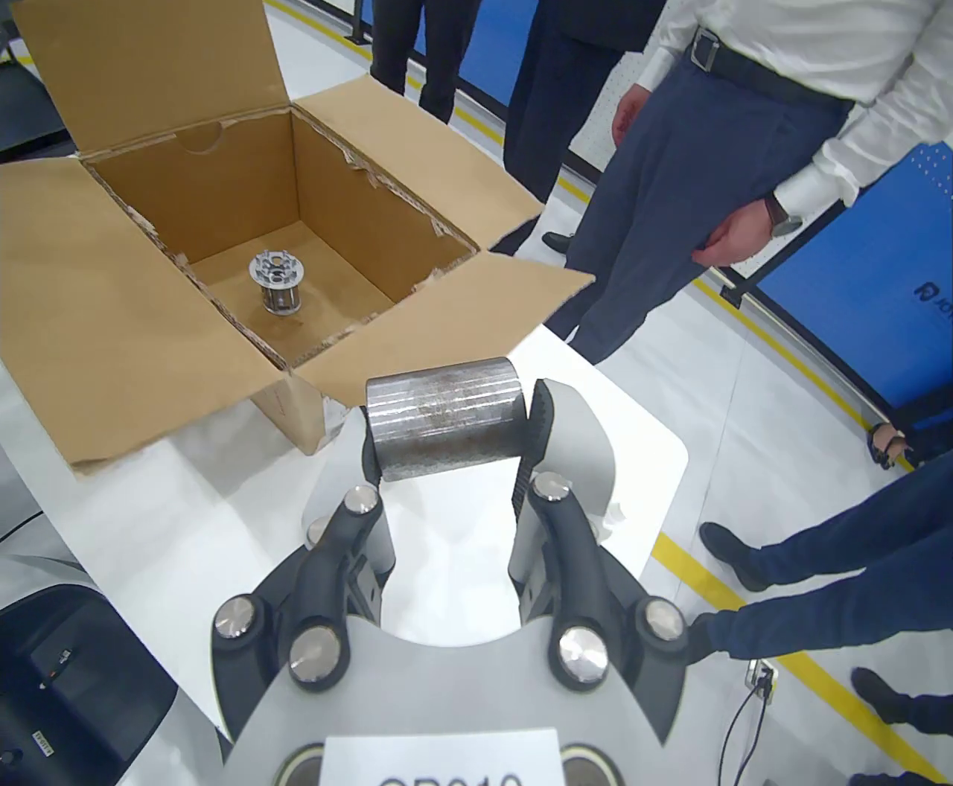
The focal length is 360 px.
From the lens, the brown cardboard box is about 8 in away.
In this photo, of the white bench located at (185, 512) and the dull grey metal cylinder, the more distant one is the white bench.
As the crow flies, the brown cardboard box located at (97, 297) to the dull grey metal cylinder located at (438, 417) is 10 in.
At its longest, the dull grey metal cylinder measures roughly 2 in.
